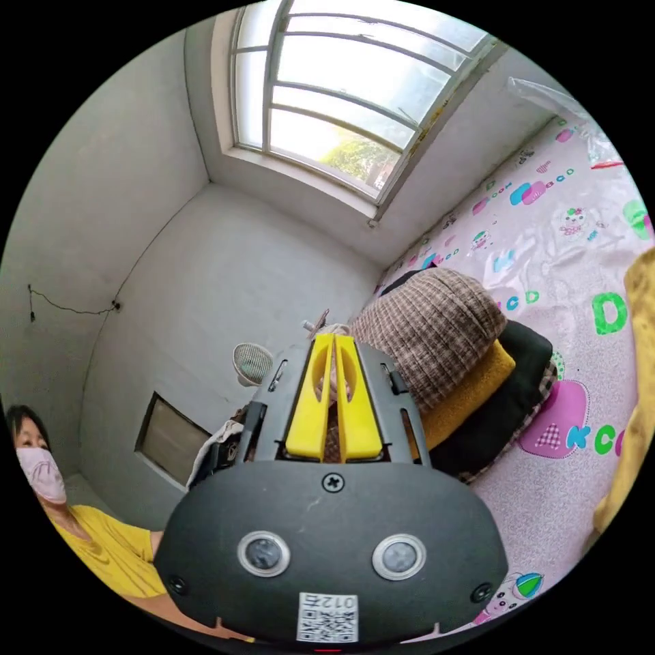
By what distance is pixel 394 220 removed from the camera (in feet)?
5.484

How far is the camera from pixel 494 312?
16.8cm

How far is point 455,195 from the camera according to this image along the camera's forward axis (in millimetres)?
1116

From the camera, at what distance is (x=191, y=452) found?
66.22 inches

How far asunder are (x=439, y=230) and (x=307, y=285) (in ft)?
4.830

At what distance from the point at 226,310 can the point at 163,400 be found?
4.382 feet

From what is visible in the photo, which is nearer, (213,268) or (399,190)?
(399,190)

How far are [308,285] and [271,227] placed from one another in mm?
876

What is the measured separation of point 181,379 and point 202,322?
676 mm

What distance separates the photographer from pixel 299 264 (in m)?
2.138

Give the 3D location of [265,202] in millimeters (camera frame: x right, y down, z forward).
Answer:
(-797, -1688, 2064)

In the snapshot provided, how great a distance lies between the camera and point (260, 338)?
6.436ft

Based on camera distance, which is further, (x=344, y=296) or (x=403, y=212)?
(x=344, y=296)

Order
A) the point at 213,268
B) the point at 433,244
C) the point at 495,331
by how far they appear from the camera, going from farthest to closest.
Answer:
the point at 213,268
the point at 433,244
the point at 495,331

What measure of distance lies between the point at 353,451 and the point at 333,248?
2467mm

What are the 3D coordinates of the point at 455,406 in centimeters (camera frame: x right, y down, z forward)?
(16.8, 9.5, 20.7)

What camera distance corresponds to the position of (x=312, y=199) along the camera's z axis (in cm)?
181.8

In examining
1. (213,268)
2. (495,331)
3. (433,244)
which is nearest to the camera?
(495,331)

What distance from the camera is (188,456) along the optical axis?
5.461 ft

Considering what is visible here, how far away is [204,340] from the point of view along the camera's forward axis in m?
1.796

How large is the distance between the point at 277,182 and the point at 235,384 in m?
2.284

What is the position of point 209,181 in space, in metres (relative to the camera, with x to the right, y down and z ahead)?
(-1.681, -2.167, 1.901)
